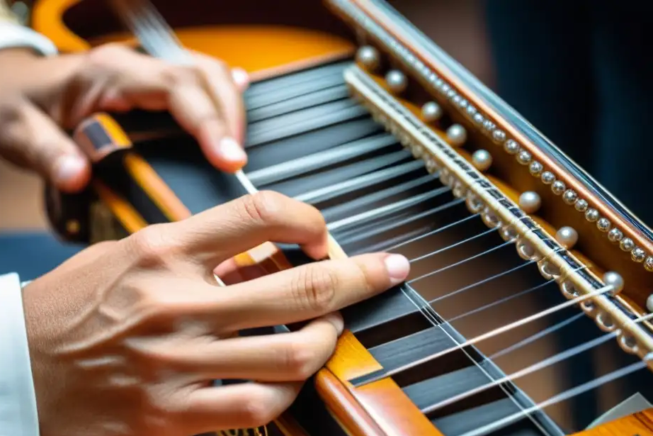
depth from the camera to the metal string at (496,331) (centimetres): 53
